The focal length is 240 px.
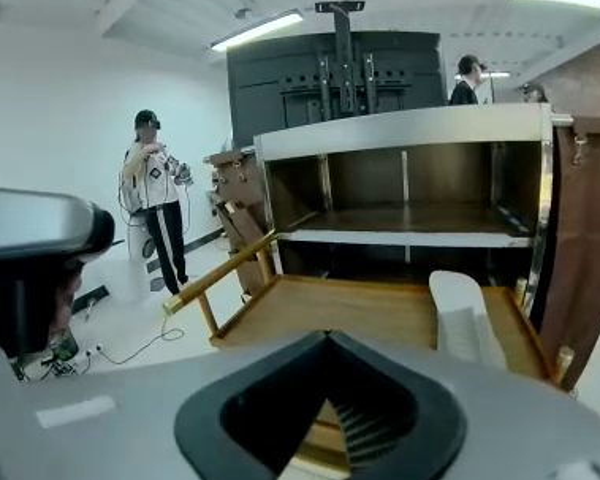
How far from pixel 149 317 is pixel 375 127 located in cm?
209.1

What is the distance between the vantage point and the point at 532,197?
40.8 centimetres

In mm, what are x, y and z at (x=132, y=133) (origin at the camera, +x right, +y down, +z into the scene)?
(-1930, -1131, 2299)

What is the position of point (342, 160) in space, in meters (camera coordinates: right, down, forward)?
(0.185, -0.347, 0.997)

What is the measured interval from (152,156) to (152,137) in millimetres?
168

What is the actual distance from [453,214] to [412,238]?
24.0 cm

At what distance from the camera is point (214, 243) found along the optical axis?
3.338 metres

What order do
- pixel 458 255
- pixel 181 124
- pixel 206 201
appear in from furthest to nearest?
pixel 206 201 → pixel 181 124 → pixel 458 255

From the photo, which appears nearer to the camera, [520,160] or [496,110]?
[496,110]

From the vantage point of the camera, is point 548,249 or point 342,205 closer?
point 548,249

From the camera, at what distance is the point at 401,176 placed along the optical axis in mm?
897

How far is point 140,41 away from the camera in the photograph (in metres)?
2.097

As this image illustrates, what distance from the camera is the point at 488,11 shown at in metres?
1.848

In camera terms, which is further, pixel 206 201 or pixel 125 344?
pixel 206 201

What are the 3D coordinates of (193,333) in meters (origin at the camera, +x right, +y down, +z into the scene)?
(-0.720, 0.637, 1.553)

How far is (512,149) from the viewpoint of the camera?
53.6cm

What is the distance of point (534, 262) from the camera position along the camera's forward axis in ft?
1.332

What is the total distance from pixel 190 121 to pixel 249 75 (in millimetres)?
2370

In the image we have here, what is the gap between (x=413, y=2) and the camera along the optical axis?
6.408 feet

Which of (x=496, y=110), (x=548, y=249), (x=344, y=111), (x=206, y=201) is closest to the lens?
(x=496, y=110)

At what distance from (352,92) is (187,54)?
3.190m

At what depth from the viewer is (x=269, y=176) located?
0.712m

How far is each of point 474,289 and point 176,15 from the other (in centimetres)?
357.5
